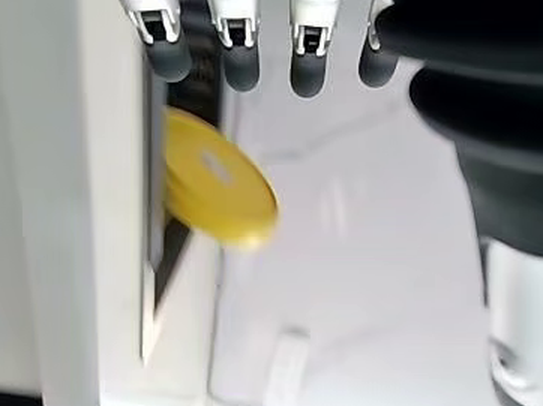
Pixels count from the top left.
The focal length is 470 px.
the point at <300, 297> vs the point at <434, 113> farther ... the point at <300, 297>
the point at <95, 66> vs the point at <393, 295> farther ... the point at <393, 295>
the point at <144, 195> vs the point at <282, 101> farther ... the point at <282, 101>
